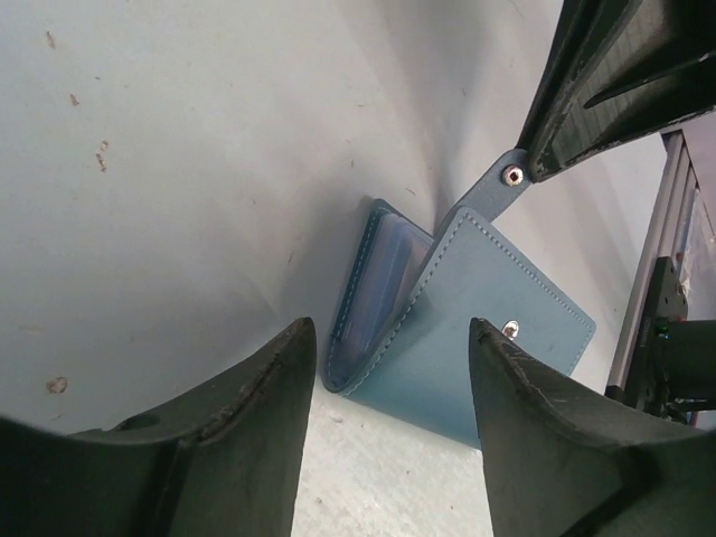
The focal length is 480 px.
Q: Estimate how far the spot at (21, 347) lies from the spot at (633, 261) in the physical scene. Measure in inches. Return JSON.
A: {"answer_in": 16.2}
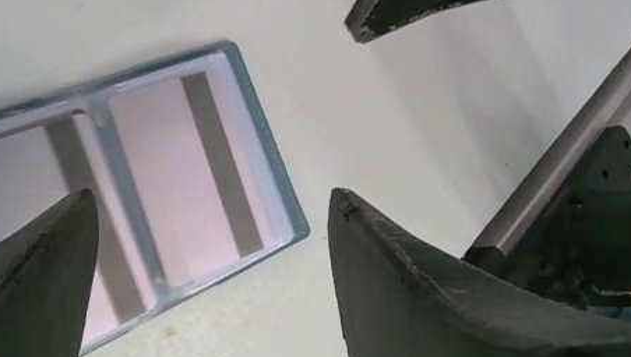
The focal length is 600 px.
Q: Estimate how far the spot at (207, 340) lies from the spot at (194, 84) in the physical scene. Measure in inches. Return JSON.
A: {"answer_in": 4.6}
